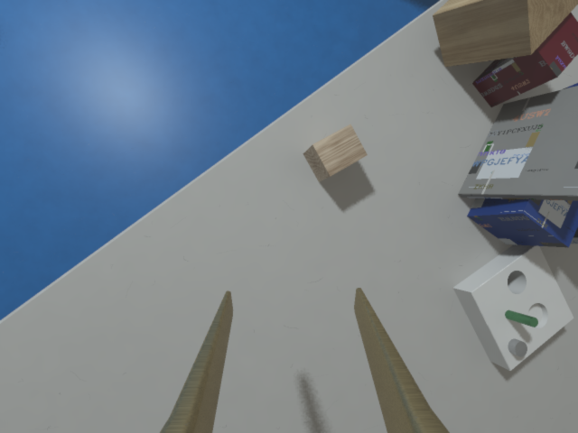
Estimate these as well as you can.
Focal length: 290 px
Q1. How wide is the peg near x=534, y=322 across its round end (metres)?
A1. 0.008

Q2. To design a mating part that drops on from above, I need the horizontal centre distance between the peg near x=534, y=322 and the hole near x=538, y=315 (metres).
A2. 0.033

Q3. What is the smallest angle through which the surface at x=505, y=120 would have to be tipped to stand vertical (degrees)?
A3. 14

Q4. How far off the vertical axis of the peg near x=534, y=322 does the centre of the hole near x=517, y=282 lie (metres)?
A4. 0.030

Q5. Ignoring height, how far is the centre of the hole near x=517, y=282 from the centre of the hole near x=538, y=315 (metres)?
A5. 0.038

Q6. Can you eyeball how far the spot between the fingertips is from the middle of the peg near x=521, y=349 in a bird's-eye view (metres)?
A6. 0.228

